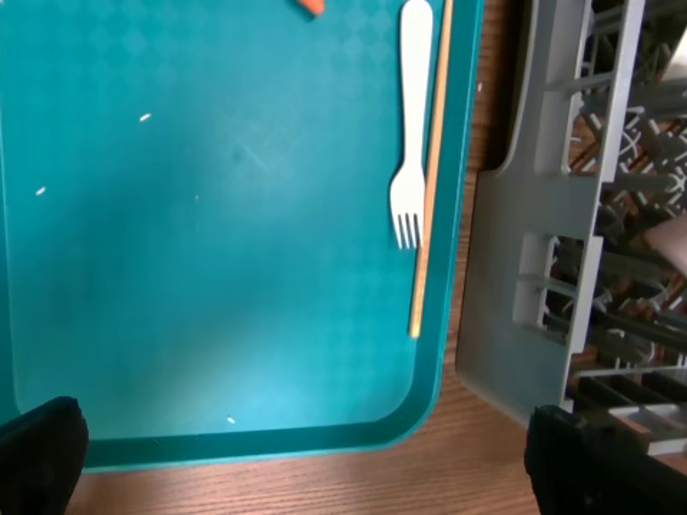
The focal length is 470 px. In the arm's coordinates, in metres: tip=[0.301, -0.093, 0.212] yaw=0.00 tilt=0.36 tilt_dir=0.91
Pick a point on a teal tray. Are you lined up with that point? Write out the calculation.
Teal tray: at (189, 271)
Where the gripper would land: (230, 254)
Error right in the picture ≈ -0.026 m
Error up in the picture ≈ -0.010 m
Picture right, in the arm's axes = (cos(yaw), sin(yaw)) = (cos(0.00), sin(0.00)) = (1.000, 0.000)
Picture up, in the arm's axes = (-sin(yaw), cos(yaw)) = (0.000, 1.000)
Move = error right × picture right + error up × picture up = -0.026 × (1.000, 0.000) + (-0.010) × (0.000, 1.000) = (-0.026, -0.010) m
Target = tip + move = (0.301, -0.093) + (-0.026, -0.010) = (0.275, -0.103) m
Length of the move = √((-0.026)² + (-0.010)²) = 0.028 m
Lined up (within 0.02 m)? 0.028 ≥ 0.02, so no
